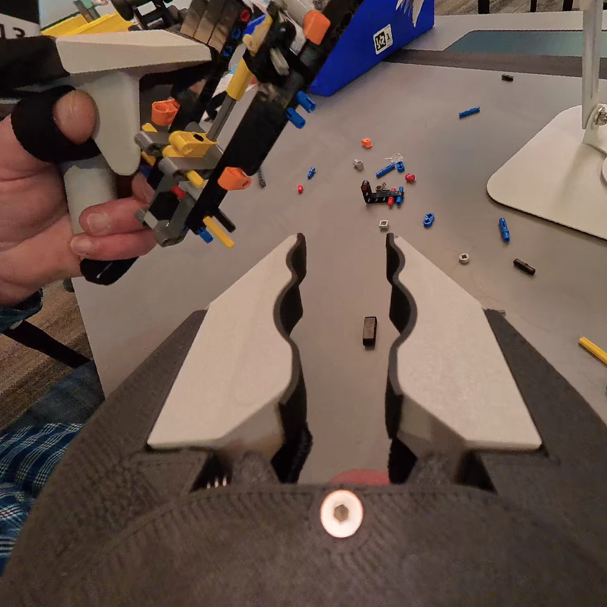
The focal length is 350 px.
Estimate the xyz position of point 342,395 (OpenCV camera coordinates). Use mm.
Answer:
(29, 60, 242)

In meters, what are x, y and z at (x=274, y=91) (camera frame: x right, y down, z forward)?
(-0.011, -0.089, 0.141)

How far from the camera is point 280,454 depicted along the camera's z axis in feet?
0.769

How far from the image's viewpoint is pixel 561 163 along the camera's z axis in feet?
0.900

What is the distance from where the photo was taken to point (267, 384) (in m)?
0.076

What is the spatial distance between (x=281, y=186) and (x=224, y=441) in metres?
0.400

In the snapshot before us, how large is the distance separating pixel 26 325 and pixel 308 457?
2.182ft

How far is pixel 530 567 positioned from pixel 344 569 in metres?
0.024

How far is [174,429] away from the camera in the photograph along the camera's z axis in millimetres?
70

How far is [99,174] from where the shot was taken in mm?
216

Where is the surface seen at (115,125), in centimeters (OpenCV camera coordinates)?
(-8.8, -8.7, 17.4)

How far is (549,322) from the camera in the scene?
0.691 feet

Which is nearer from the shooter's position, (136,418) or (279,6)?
(136,418)

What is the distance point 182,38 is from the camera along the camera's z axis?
0.489 ft

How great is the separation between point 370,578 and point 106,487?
0.043m

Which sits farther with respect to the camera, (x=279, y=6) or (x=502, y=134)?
(x=502, y=134)

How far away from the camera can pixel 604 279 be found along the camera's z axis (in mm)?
210

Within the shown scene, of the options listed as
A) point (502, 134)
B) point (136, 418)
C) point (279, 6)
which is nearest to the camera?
point (136, 418)

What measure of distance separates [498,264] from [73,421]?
0.380 meters

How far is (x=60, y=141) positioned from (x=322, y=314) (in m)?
0.192

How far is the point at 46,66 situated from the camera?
0.528 feet

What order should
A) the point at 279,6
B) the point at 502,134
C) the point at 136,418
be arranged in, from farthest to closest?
the point at 502,134 > the point at 279,6 > the point at 136,418
